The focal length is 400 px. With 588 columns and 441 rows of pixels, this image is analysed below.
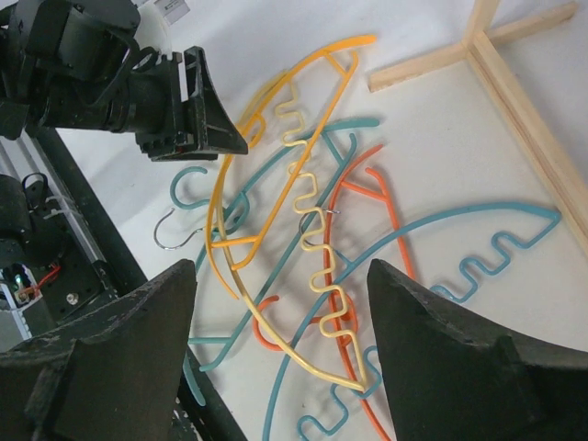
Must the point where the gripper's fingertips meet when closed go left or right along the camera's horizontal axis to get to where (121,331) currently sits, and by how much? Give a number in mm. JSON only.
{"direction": "left", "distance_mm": 31}

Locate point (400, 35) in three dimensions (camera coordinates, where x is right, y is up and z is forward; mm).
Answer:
(146, 256, 548)

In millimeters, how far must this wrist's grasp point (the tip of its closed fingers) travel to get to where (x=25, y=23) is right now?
253

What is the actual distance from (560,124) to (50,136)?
2.294ft

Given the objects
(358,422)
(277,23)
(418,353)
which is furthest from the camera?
(277,23)

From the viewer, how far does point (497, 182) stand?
0.467 m

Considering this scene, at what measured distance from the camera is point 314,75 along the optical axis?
21.57 inches

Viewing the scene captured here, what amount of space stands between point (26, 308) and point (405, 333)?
0.550 meters

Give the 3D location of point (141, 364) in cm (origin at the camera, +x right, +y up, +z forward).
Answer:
(-3.5, -3.3, 9.0)

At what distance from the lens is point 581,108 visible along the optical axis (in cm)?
48.0

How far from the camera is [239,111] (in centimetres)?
54.7

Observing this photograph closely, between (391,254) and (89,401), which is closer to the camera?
(89,401)

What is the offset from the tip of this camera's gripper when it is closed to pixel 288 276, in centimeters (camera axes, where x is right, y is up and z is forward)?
(-0.3, -4.8, 31.7)

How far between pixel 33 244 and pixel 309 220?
0.326 m

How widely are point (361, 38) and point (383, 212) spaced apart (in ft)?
0.826

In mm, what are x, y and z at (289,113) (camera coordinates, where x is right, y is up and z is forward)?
(-6, 143, 531)

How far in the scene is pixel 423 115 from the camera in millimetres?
507

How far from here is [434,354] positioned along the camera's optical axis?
8.5 centimetres

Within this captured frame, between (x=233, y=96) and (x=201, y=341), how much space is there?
0.330 meters

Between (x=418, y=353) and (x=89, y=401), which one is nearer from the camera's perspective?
(x=89, y=401)

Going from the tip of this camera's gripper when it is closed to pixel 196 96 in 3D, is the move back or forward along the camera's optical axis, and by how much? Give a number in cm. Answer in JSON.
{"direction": "forward", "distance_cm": 22.5}

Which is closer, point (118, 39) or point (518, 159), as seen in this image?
point (118, 39)

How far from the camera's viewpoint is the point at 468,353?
2.74 inches

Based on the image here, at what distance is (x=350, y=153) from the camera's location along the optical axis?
49.1cm

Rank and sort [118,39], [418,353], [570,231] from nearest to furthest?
[418,353] → [118,39] → [570,231]

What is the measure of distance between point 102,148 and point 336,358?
0.431 meters

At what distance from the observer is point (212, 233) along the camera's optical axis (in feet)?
1.571
